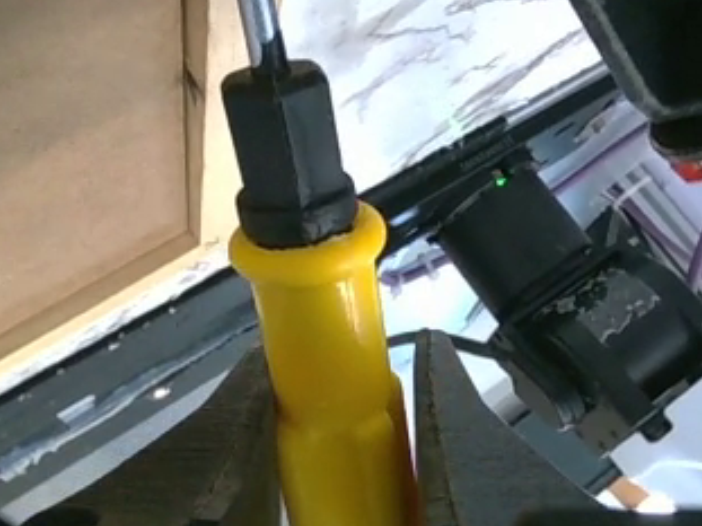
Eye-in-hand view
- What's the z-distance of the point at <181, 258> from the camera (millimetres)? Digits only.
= 262
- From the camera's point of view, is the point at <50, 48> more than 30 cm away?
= Nope
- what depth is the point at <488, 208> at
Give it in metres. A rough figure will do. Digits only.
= 0.43
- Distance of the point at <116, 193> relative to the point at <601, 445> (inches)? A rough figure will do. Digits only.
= 10
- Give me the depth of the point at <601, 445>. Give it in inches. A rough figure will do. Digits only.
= 15
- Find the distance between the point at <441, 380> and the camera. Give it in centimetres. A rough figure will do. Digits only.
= 12
